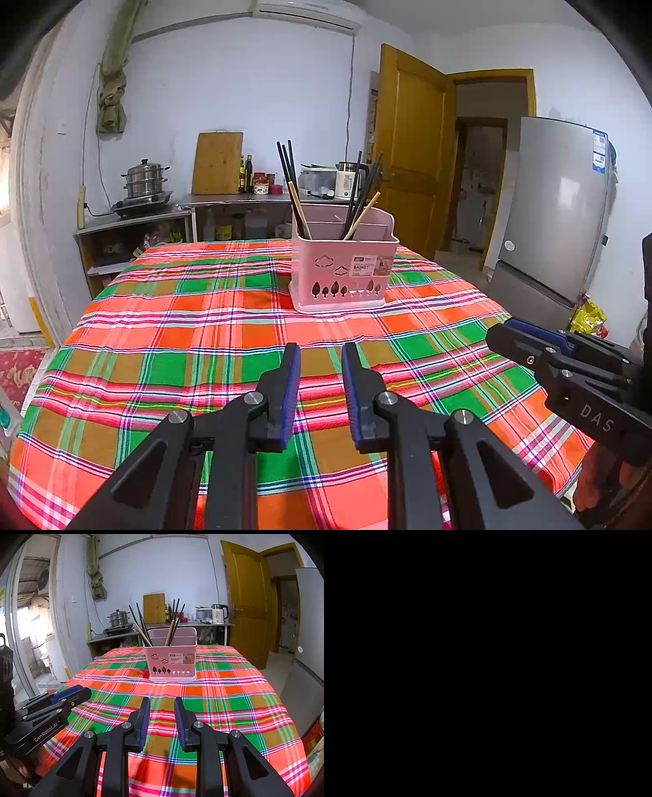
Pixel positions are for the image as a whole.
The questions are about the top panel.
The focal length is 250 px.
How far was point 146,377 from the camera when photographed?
20.9cm

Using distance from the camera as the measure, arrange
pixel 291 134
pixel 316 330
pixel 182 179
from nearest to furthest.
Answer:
pixel 316 330, pixel 182 179, pixel 291 134

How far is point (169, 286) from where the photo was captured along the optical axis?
0.378 meters

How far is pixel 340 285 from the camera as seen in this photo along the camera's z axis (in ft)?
1.190

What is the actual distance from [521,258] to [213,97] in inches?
82.14

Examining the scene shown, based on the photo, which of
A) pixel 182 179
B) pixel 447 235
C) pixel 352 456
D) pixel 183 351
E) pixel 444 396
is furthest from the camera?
pixel 447 235

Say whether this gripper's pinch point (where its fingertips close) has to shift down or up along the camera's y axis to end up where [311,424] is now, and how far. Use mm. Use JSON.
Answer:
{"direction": "down", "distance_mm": 89}

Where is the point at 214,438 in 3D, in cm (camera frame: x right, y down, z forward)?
(-3.4, 4.8, 6.3)

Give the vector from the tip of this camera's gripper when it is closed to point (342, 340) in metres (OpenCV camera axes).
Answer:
(0.025, 0.035, 0.178)

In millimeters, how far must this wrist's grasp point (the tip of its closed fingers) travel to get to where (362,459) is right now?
121

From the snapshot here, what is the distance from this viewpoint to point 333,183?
63.95 inches

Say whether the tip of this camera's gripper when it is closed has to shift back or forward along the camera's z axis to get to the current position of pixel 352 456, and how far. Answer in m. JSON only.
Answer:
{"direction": "forward", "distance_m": 0.041}

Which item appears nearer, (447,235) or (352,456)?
(352,456)

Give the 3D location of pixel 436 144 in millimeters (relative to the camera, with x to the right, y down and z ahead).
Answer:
(925, -1154, 1657)

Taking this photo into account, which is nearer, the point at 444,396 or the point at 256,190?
the point at 444,396

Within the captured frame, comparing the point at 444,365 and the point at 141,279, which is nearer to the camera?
the point at 444,365

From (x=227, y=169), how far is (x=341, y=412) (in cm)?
167.0

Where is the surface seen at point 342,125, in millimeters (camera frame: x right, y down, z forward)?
(157, -1252, 1675)

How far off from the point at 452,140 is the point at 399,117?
25.24 inches

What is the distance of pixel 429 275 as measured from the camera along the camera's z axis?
1.646 ft

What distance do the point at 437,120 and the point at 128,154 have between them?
2.338 meters

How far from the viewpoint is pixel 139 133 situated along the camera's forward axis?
1113 millimetres

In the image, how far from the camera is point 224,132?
1364 millimetres

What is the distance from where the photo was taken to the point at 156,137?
1.194 metres

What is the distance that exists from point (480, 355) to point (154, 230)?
58.92 inches

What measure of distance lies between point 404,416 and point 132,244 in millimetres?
1611

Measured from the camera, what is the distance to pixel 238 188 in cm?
153.1
